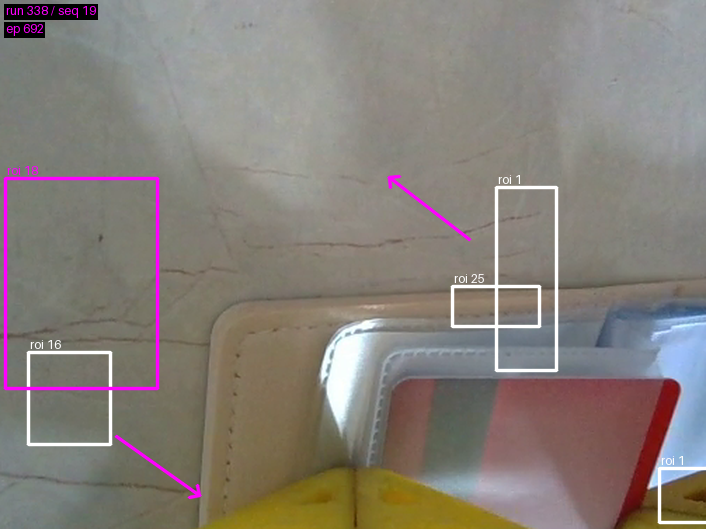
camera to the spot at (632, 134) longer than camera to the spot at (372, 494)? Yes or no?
yes

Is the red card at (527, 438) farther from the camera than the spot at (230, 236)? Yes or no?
yes

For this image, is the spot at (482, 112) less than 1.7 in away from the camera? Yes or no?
no

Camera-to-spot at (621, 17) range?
It's 3.4 in away.

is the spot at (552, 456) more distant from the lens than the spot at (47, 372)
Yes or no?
yes

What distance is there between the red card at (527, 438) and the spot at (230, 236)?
My estimate is 2.4 in.

